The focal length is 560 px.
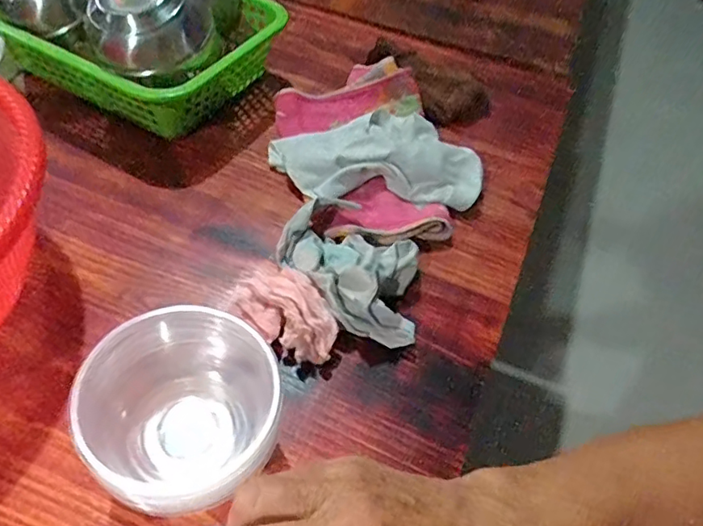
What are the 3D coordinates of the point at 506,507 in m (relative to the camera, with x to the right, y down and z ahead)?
(0.067, 0.106, 0.243)

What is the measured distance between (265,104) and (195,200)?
16.8 centimetres

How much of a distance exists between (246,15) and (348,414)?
1.528ft

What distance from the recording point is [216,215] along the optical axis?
533 millimetres

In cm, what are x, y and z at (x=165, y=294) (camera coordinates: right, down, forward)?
(-15.7, 2.6, 47.0)

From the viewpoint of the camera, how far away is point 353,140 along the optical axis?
565 millimetres

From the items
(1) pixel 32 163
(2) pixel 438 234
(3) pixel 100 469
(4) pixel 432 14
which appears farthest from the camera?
(4) pixel 432 14

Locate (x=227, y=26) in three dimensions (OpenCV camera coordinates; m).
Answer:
(-0.140, -0.267, 0.631)

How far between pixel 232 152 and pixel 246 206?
0.08 metres

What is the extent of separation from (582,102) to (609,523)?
57.4 cm

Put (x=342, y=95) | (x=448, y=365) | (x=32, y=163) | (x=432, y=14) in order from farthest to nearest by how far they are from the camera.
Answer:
(x=432, y=14) > (x=342, y=95) > (x=448, y=365) > (x=32, y=163)

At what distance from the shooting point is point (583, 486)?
26.4 cm

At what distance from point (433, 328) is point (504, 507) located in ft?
0.78

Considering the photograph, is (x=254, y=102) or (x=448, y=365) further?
(x=254, y=102)

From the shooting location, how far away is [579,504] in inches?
9.97

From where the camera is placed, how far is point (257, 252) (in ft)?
1.68

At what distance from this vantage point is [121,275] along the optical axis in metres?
0.48

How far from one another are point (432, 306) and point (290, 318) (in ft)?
0.42

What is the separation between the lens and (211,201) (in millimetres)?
542

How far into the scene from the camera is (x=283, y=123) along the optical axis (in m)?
0.62

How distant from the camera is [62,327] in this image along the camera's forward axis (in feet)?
1.47

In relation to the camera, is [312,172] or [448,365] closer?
[448,365]

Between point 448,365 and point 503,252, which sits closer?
point 448,365
